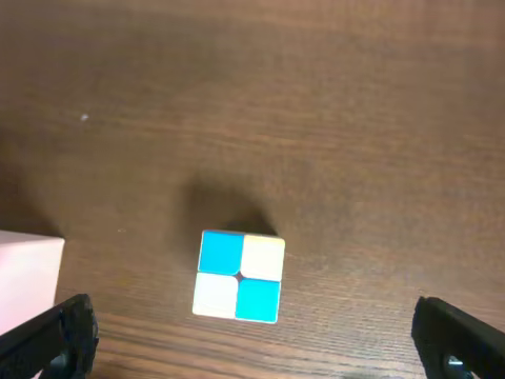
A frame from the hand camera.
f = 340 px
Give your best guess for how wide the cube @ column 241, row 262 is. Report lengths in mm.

Something like 49 mm.

